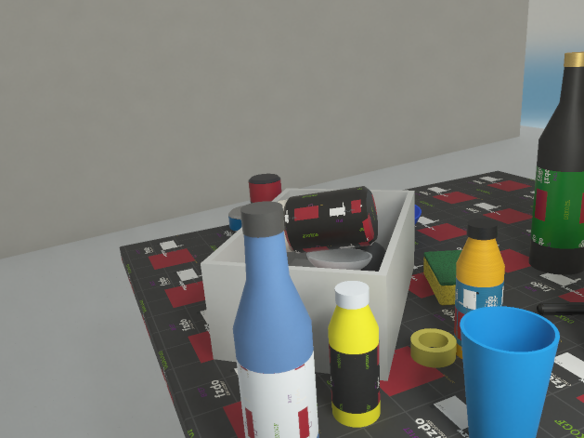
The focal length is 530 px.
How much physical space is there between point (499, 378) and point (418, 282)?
361 millimetres

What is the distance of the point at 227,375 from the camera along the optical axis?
57.7cm

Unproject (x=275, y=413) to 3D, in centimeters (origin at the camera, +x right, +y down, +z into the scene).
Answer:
(-1.2, 14.4, 39.0)

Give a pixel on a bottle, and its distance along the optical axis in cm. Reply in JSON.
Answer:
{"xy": [478, 272], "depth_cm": 53.4}

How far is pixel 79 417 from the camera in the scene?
1679 millimetres

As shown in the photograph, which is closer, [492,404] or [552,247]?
[492,404]

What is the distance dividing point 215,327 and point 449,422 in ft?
0.864

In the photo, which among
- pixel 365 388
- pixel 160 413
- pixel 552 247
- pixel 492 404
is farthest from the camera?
pixel 160 413

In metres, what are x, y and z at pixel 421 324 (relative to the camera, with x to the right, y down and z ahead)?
(0.160, 0.130, 0.650)

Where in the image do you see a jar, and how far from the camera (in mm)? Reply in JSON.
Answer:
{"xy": [330, 220], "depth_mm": 678}

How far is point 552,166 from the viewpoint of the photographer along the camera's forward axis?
714 millimetres

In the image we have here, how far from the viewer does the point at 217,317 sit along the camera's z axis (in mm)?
588

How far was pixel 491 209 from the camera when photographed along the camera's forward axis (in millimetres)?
1040

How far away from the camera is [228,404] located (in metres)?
0.530

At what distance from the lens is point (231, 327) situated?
586mm

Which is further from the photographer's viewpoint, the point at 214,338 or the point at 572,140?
the point at 572,140

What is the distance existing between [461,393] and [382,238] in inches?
12.73

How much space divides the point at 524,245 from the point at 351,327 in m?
0.519

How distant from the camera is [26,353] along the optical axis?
2065 mm
